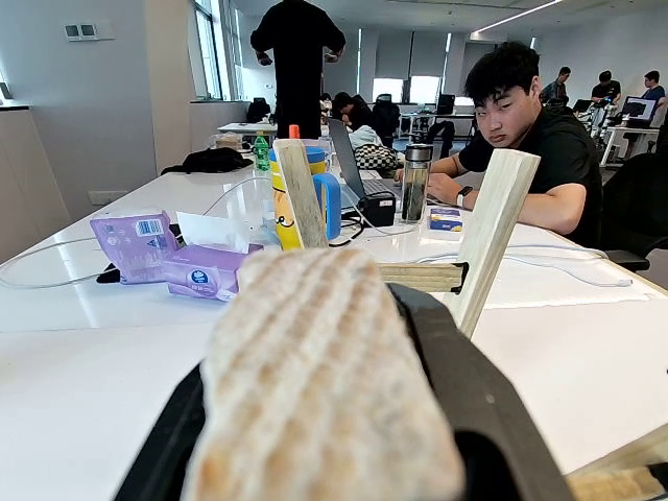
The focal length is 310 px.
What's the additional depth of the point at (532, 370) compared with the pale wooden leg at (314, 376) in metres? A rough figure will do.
0.29 m
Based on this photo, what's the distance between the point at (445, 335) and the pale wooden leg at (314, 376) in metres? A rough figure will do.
0.03 m
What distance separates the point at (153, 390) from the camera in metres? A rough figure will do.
0.33 m
